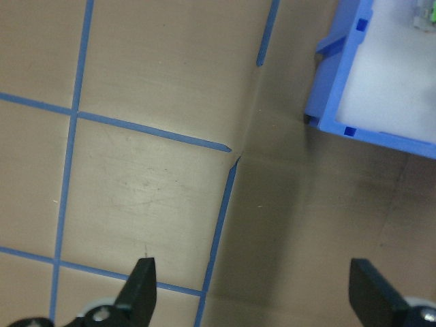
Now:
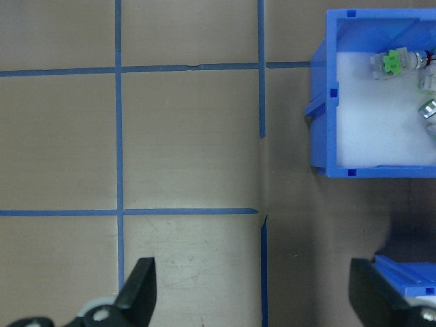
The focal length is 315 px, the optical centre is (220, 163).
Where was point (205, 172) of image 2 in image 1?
[182, 91]
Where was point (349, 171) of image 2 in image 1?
[347, 129]
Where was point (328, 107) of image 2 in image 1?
[348, 43]
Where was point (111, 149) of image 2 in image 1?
[74, 34]
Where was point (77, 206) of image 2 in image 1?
[24, 93]
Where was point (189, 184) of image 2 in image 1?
[161, 100]
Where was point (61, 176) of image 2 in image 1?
[9, 52]
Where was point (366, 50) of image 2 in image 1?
out of view
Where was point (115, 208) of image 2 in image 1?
[69, 106]
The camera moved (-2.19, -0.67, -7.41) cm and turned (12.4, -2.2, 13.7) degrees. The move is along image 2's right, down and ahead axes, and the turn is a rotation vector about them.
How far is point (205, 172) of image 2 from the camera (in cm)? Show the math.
Same point in image 1: (182, 91)
Lens distortion: small
Without the rotation = (182, 91) rotated by (-12.4, 2.2, -13.7) degrees = (187, 169)
Shift in x = 187 - 205 = -18 px
Pixels from centre = 187 - 220 = -33 px
Depth = (focal length · move right - pixels from centre · move ahead) / shift = (315 · (-2.19) - (-33) · (-7.41)) / (-18) = (-689.85 - 244.53) / (-18) = -934.38 / (-18) = 51.9 cm
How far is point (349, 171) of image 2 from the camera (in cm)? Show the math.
Same point in image 1: (347, 129)
Lens distortion: small
Without the rotation = (347, 129) rotated by (-12.4, 2.2, -13.7) degrees = (356, 166)
Shift in x = 356 - 349 = 7 px, too small to triangulate
Depth by eye ≈ 40.2 cm
